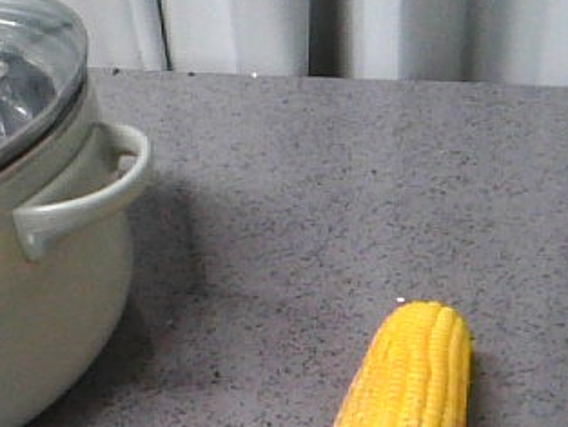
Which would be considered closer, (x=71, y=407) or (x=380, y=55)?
(x=71, y=407)

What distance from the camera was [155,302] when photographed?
1.545 feet

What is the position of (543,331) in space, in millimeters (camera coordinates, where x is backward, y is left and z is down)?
(-437, -124, 57)

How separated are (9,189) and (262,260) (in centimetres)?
19.4

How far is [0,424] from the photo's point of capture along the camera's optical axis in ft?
1.209

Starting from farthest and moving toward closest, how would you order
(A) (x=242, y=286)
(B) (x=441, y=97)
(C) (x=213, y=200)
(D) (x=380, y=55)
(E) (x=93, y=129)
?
(D) (x=380, y=55), (B) (x=441, y=97), (C) (x=213, y=200), (A) (x=242, y=286), (E) (x=93, y=129)

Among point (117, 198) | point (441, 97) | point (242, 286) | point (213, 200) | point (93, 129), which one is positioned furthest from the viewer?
point (441, 97)

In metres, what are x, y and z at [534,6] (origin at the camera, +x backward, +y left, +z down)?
(-0.665, -0.178, -0.148)

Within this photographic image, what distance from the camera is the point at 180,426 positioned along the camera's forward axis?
39.8 centimetres

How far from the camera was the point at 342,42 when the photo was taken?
714 millimetres

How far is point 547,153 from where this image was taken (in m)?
0.569

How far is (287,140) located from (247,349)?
0.666ft

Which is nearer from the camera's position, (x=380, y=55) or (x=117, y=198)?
(x=117, y=198)

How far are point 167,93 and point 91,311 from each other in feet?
1.009

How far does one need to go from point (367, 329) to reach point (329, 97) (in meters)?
0.247

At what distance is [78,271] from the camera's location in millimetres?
375

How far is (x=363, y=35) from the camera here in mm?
689

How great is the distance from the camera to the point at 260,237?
0.516 meters

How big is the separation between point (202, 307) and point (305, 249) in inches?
2.87

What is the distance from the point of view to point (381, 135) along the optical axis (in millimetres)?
601

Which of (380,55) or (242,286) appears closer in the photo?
(242,286)

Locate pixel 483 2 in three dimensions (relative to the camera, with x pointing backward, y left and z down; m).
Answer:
(-0.684, -0.147, -0.156)

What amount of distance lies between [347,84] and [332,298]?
0.241 metres
